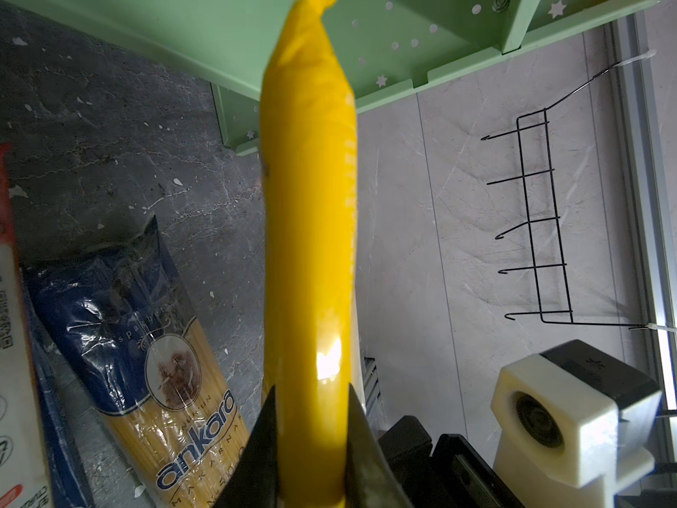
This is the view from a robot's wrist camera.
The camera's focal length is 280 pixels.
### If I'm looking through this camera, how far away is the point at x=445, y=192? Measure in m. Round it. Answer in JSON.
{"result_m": 0.59}

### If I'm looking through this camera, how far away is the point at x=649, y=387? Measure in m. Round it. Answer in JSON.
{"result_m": 0.11}

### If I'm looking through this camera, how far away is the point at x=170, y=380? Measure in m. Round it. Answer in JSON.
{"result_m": 0.20}

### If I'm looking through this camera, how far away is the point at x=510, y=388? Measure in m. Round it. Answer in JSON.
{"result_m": 0.14}

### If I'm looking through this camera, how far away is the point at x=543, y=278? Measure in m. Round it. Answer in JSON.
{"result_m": 0.55}

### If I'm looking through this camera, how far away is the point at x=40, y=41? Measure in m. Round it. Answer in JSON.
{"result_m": 0.16}

